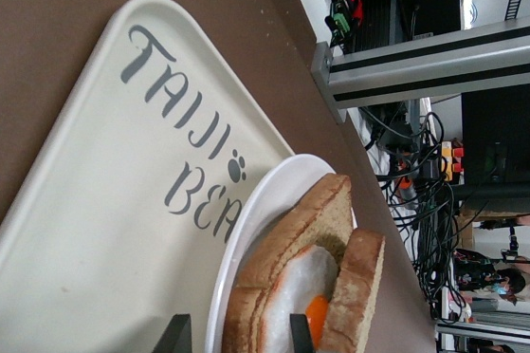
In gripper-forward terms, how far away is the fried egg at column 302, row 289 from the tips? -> Roughly 52mm
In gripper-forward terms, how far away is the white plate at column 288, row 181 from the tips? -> Roughly 66mm
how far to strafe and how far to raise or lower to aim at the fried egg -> 34mm right and 2mm up
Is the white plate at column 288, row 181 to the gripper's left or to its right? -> Right
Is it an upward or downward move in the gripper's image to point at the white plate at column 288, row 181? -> Up
